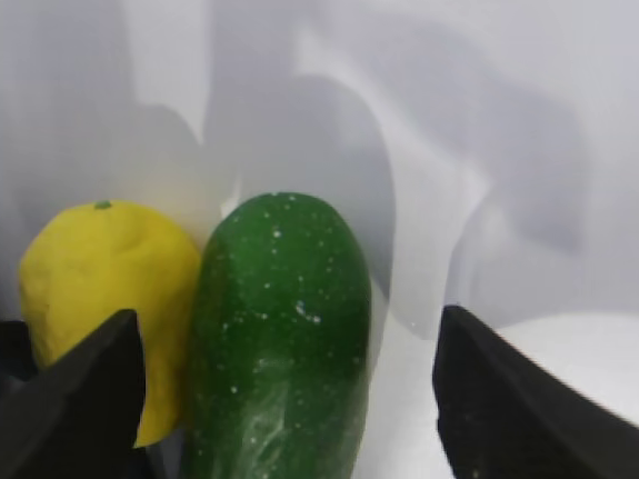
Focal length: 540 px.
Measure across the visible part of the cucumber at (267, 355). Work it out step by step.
Physical span ≈ 4.2 cm
Edge pixels: (189, 352), (365, 361)
Span in the image = √((365 - 189)² + (361 - 352)²) = 176 px
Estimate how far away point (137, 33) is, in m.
0.146
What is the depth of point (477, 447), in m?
0.096
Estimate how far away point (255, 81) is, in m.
0.134
